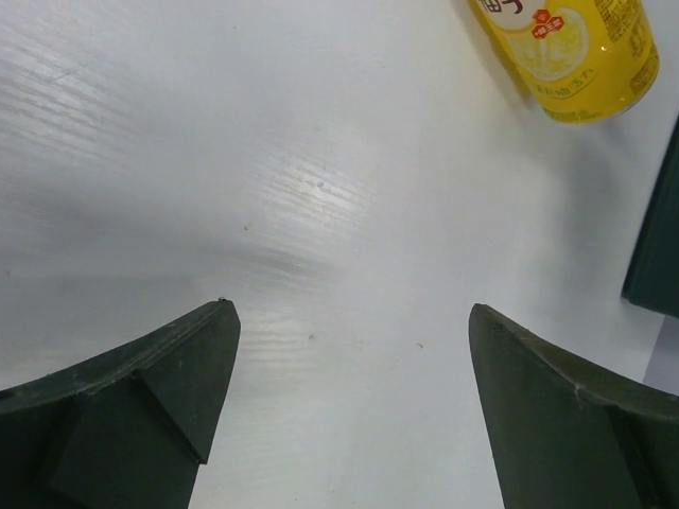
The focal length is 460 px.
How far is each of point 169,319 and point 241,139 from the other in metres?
0.077

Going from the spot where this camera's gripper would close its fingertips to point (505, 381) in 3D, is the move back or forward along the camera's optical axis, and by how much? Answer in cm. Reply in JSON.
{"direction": "back", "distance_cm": 4.2}

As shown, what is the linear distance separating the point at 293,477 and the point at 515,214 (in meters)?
0.230

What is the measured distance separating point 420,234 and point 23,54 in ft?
0.646

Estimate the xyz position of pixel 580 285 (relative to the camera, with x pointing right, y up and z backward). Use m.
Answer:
(0.239, -0.031, -0.441)

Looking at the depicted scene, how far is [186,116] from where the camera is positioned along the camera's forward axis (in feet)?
0.564

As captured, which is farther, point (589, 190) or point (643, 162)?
point (643, 162)

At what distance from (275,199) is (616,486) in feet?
0.547

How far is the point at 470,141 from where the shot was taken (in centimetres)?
27.8

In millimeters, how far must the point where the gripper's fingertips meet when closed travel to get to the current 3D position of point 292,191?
79

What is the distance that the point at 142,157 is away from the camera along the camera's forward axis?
0.545ft

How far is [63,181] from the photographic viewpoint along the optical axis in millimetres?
153

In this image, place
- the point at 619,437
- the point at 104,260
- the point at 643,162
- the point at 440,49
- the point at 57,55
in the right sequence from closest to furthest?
the point at 619,437, the point at 57,55, the point at 104,260, the point at 440,49, the point at 643,162

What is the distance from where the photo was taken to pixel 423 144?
9.98 inches

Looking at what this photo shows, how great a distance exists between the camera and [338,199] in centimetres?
22.5

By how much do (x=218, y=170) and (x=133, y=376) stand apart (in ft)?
0.369

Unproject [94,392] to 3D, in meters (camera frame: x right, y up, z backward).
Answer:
(-0.040, -0.023, -0.077)

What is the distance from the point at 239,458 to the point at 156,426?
14.4cm

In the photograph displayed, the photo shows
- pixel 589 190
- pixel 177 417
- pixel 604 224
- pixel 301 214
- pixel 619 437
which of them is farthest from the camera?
pixel 604 224

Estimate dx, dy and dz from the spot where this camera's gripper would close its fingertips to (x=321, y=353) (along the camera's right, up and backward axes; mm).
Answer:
(-13, -34, -93)

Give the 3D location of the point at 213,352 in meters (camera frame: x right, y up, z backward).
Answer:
(-0.035, -0.027, -0.130)

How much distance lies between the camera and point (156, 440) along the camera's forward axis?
95 millimetres

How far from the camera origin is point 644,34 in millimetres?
234

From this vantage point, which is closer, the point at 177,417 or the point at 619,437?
the point at 619,437

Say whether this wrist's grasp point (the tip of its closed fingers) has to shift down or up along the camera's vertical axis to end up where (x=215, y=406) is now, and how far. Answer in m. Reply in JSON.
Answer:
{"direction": "down", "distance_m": 0.025}

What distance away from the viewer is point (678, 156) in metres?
0.496

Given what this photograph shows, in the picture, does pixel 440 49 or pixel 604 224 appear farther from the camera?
pixel 604 224
